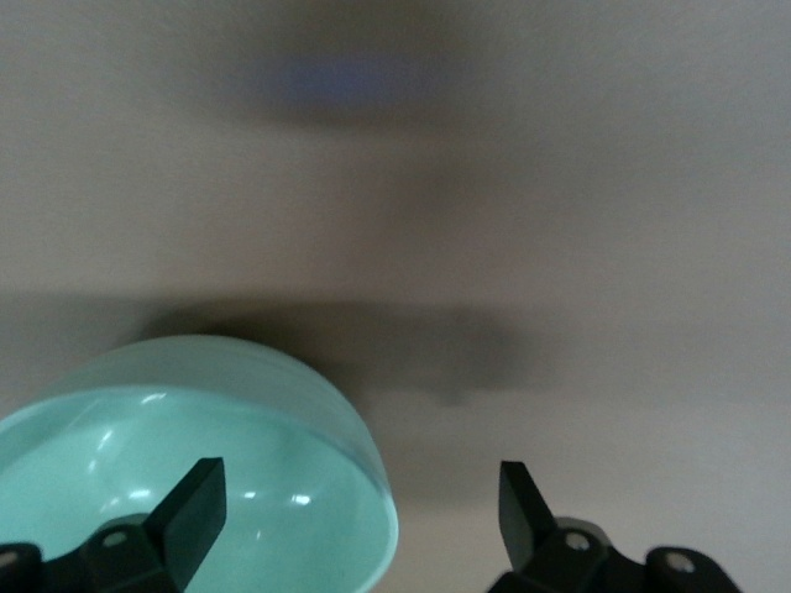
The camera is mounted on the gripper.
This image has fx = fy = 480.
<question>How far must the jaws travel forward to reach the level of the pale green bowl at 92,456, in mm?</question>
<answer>17 mm</answer>
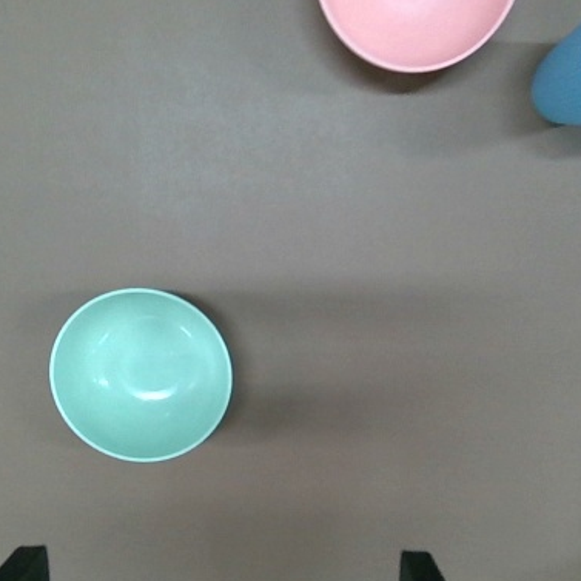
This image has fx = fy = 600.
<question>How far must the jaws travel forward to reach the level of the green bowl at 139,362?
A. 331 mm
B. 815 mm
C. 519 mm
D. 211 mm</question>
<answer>A</answer>
